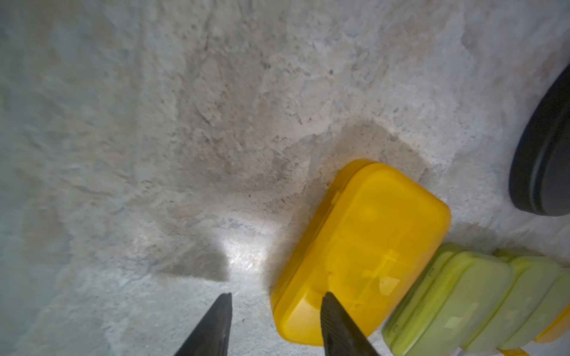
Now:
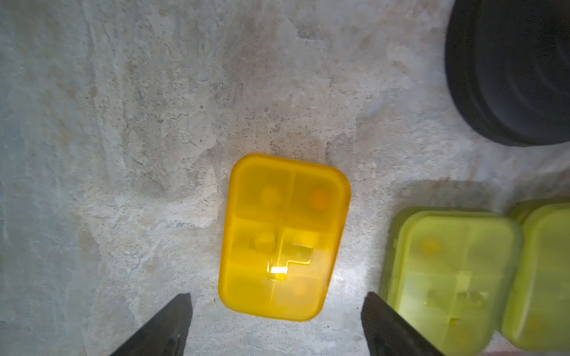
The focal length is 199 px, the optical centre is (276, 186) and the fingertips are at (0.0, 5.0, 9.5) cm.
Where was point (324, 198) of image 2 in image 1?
[422, 232]
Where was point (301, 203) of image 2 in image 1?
[403, 234]
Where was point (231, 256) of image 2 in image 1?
[312, 279]
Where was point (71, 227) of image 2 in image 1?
[9, 198]
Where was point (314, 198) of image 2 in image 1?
[415, 229]
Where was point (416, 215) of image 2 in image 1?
[464, 254]
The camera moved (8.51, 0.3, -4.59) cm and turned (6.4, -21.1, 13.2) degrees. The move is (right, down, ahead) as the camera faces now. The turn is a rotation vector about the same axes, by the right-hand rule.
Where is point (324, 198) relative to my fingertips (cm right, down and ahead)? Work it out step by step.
In image 1: (422, 232)
Lens distortion: small
Without the rotation = (422, 232) rotated by (-6.4, 21.1, -13.2) degrees = (612, 221)
Disparity in x = 612 − 324 = 288 px
Pixels from centre = 612 − 276 = 336 px
Depth = (focal length × move right − pixels from centre × move ahead) / disparity = (199 × 8.51 − 336 × (-4.59)) / 288 = (1693.49 − (-1542.24)) / 288 = 3235.73 / 288 = 11.2 cm
Right of the camera = (x − centre x) × depth / focal length = (324 − 276) × 11.2 / 199 = 2.7 cm
Down from the camera = (y − centre y) × depth / focal length = (198 − 186) × 11.2 / 199 = 0.7 cm
Offset = (right, down, depth) − fingertips = (2.7, 0.7, 11.2) − (0.0, 5.0, 9.5) = (2.7, -4.3, 1.7) cm
Would the fingertips close on that exact spot? no
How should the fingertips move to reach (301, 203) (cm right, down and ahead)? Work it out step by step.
In image 1: (403, 234)
Lens distortion: small
Without the rotation = (403, 234) rotated by (-6.4, 21.1, -13.2) degrees = (571, 229)
Disparity in x = 571 − 301 = 270 px
Pixels from centre = 571 − 276 = 295 px
Depth = (focal length × move right − pixels from centre × move ahead) / disparity = (199 × 8.51 − 295 × (-4.59)) / 270 = (1693.49 − (-1354.05)) / 270 = 3047.54 / 270 = 11.3 cm
Right of the camera = (x − centre x) × depth / focal length = (301 − 276) × 11.3 / 199 = 1.4 cm
Down from the camera = (y − centre y) × depth / focal length = (203 − 186) × 11.3 / 199 = 1.0 cm
Offset = (right, down, depth) − fingertips = (1.4, 1.0, 11.3) − (0.0, 5.0, 9.5) = (1.4, -4.0, 1.8) cm
Would the fingertips close on that exact spot? no
